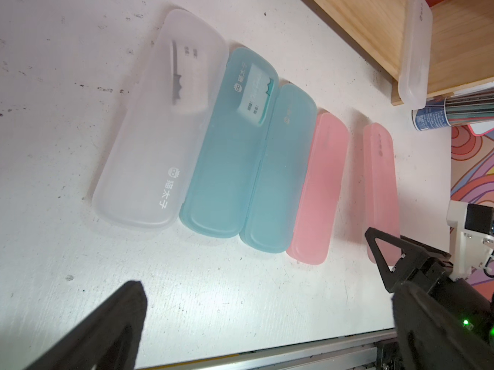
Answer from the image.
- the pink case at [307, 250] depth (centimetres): 35.6
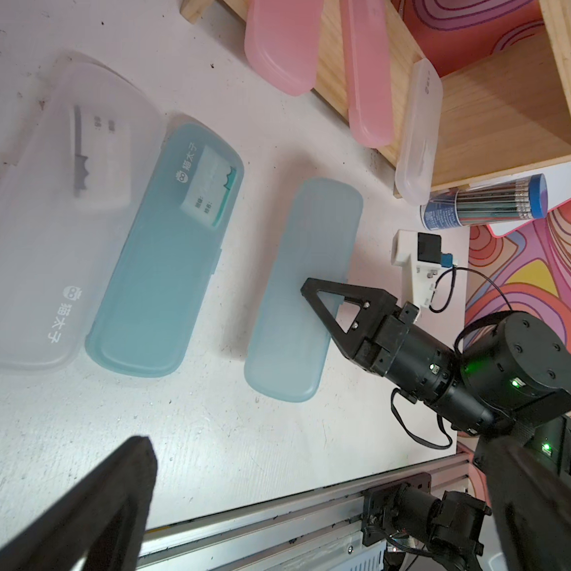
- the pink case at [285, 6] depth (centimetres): 30.9
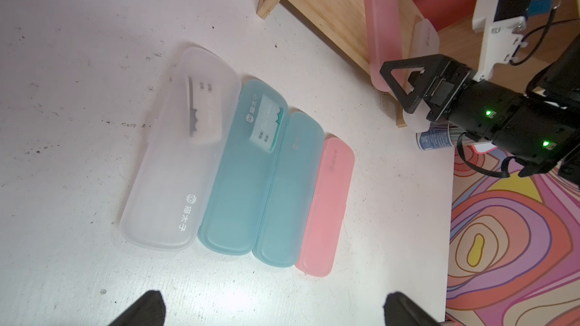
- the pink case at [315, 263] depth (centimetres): 34.9
